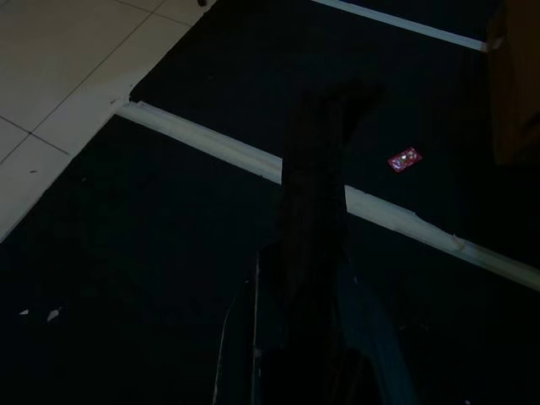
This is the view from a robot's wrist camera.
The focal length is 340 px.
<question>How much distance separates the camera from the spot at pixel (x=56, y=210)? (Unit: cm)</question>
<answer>87.1 centimeters.</answer>
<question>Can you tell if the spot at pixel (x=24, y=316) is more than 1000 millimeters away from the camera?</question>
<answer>No.</answer>
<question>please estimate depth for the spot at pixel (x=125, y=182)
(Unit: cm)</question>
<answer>88.4 centimeters.</answer>
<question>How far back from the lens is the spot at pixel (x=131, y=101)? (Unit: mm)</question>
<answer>1005 millimeters.</answer>
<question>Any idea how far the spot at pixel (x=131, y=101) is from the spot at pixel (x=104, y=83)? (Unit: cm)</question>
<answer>13.8 centimeters.</answer>
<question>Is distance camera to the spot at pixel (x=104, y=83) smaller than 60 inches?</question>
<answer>Yes.</answer>
